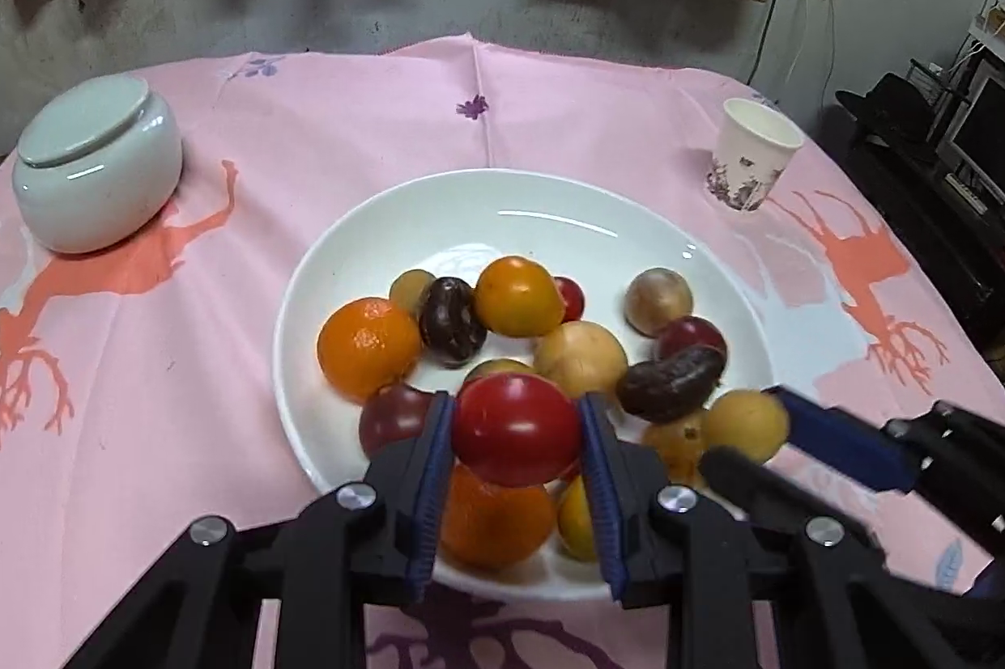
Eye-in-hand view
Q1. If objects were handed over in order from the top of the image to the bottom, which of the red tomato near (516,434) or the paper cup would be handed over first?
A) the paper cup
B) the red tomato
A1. A)

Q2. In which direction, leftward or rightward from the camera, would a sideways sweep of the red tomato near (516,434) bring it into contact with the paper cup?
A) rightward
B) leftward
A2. A)

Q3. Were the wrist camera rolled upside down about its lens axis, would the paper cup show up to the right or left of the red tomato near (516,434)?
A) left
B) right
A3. A)

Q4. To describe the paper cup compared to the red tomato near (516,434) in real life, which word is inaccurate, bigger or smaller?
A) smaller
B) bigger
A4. A)

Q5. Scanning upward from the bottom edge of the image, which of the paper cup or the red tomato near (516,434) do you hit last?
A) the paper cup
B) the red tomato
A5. A)

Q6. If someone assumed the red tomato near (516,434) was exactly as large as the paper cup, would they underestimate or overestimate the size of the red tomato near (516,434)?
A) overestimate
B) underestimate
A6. A)

